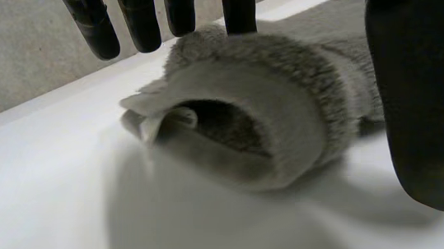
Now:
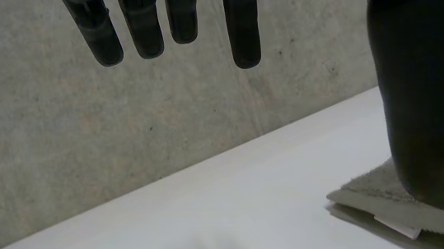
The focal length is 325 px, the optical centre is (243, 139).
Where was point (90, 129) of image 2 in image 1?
out of view
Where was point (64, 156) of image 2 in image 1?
[21, 25]
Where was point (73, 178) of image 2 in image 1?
[36, 51]
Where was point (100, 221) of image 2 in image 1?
[72, 90]
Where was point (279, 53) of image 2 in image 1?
out of view
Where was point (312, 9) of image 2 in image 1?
out of view
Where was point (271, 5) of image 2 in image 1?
out of view
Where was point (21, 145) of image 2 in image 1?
out of view
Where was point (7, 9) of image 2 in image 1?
out of view
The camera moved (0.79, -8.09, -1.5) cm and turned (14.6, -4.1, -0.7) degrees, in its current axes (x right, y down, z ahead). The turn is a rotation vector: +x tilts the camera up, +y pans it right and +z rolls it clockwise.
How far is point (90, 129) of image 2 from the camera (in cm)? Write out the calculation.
Match in image 1: out of view, so can't triangulate
Depth by eye ≈ 59.1 cm
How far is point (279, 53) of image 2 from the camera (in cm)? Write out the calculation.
Match in image 1: out of view, so can't triangulate
Depth by eye ≈ 69.3 cm
